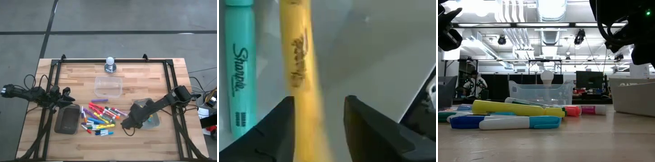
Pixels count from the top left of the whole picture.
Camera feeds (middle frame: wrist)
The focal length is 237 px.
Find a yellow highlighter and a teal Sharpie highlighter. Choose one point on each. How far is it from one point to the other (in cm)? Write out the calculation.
Yellow highlighter: at (299, 58), depth ≈ 13.2 cm
Teal Sharpie highlighter: at (237, 41), depth ≈ 13.7 cm
Offset across the image ≈ 3.7 cm
Depth offset = 13.7 − 13.2 = 0.5 cm
Distance = √(offset across the image² + depth offset²) = √(3.7² + 0.5²) = 3.7 cm
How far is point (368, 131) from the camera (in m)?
0.078
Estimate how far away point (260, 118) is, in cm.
18.2
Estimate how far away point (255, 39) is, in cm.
15.5
